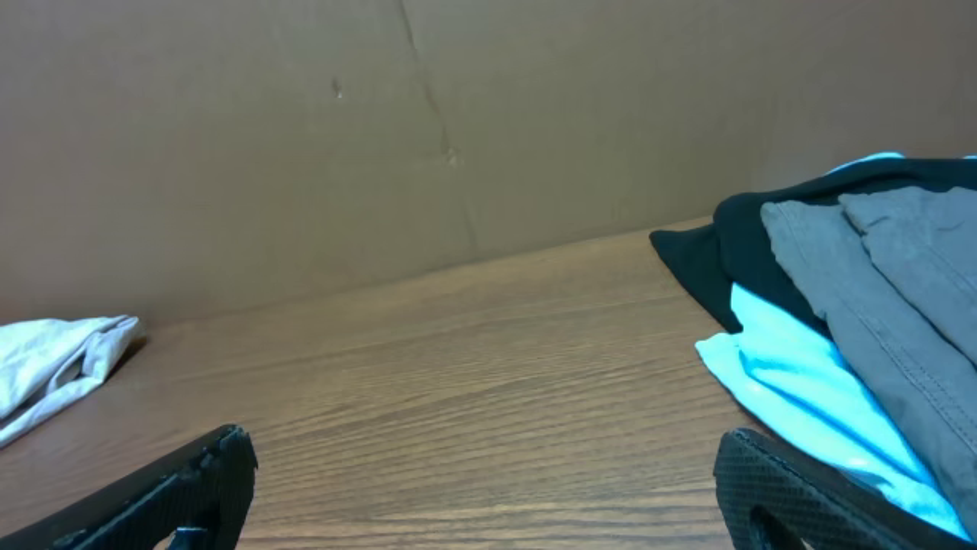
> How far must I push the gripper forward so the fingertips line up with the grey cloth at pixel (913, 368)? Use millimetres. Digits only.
154
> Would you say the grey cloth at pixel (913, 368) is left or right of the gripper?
right
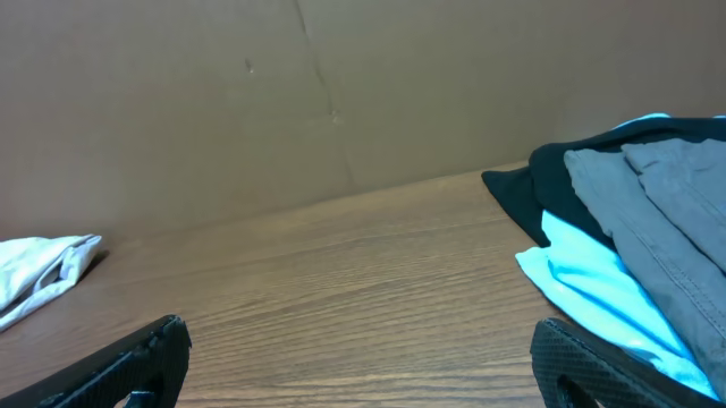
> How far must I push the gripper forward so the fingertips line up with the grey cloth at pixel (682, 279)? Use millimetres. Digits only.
148
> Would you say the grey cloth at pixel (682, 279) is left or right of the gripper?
right
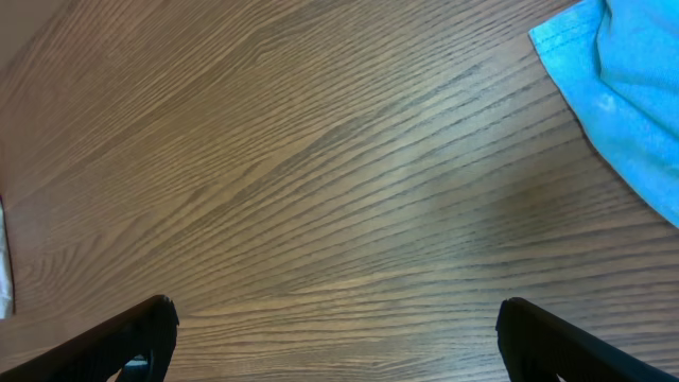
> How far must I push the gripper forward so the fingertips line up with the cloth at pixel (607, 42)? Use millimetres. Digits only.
129
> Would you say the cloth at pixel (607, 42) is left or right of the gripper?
right
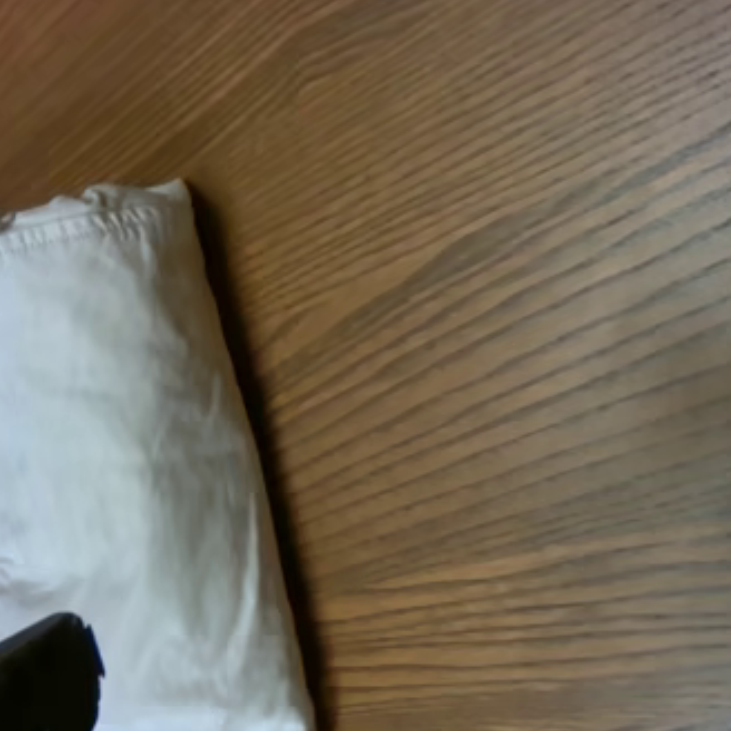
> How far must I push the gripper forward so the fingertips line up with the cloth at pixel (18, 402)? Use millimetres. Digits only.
198
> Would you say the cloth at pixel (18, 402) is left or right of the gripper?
left
